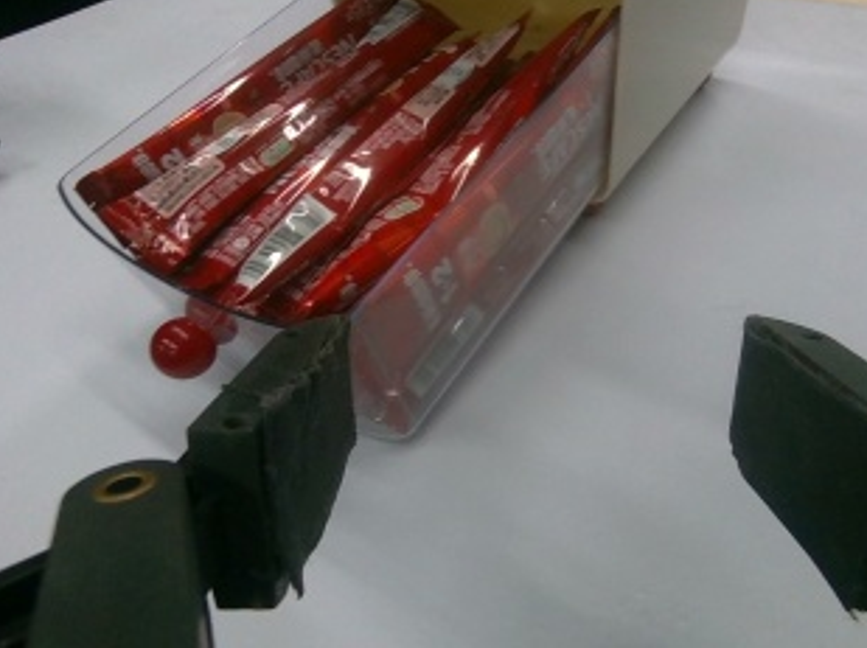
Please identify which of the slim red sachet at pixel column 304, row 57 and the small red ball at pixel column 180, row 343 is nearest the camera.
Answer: the small red ball
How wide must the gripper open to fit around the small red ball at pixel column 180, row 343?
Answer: 17 millimetres
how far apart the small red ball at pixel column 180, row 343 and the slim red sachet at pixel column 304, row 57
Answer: 117 millimetres
